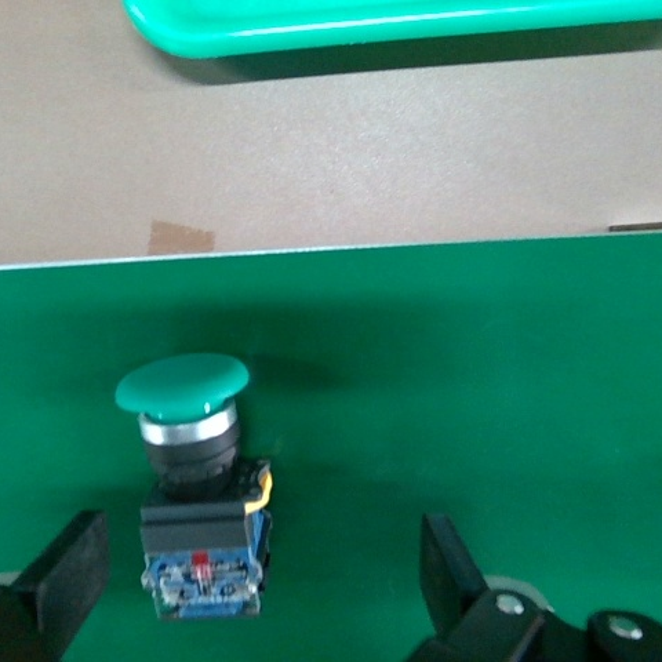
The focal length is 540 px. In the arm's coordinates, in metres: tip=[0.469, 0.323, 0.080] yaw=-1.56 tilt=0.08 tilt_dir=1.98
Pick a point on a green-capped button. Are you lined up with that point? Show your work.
Green-capped button: at (196, 497)
Going straight down, the gripper lands at: (270, 522)
Error right in the image ≈ -0.020 m
Error up in the image ≈ 0.013 m
Image right, in the arm's axes = (cos(yaw), sin(yaw)) = (cos(-1.56), sin(-1.56)) = (0.011, -1.000)
Image up, in the arm's axes = (-sin(yaw), cos(yaw)) = (1.000, 0.011)
Move = error right × image right + error up × image up = -0.020 × (0.011, -1.000) + 0.013 × (1.000, 0.011) = (0.013, 0.020) m
Goal = tip + move = (0.469, 0.323) + (0.013, 0.020) = (0.482, 0.343) m
Length of the move = √(0.013² + 0.020²) = 0.024 m
Lined up (within 0.02 m)? 0.024 ≥ 0.02, so no
